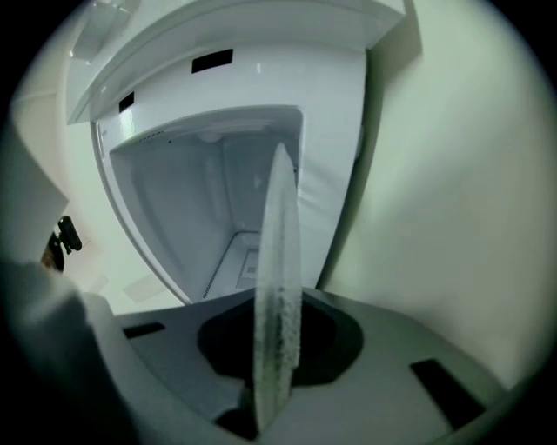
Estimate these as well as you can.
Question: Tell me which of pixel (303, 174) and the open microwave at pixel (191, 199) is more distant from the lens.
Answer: the open microwave at pixel (191, 199)

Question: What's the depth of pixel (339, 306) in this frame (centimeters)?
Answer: 6.5 cm

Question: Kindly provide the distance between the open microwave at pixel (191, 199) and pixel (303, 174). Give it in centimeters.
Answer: 22.3 cm

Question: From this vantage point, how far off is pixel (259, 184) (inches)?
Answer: 13.5 in

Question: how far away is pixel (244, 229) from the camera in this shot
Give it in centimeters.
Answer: 42.1 cm

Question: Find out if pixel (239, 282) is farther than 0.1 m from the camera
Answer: yes

